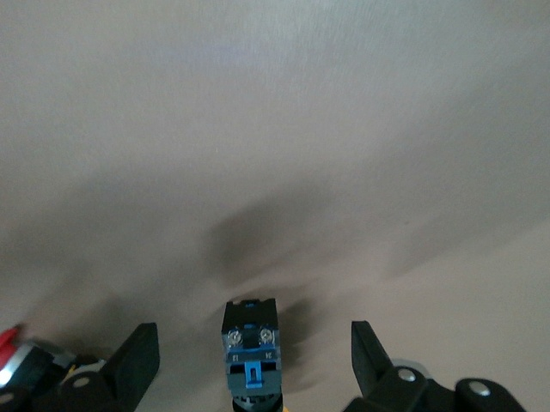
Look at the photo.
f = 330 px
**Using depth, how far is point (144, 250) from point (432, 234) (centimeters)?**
I get 16.6 centimetres.

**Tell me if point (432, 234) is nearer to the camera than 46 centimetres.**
Yep.

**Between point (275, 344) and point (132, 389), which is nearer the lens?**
Point (132, 389) is closest.

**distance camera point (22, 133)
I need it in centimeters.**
Estimated at 16.5 centimetres.

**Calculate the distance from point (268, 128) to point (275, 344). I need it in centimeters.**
Close to 11.1 centimetres.

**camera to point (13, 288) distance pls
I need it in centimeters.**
The camera is 19.0 centimetres from point (13, 288).

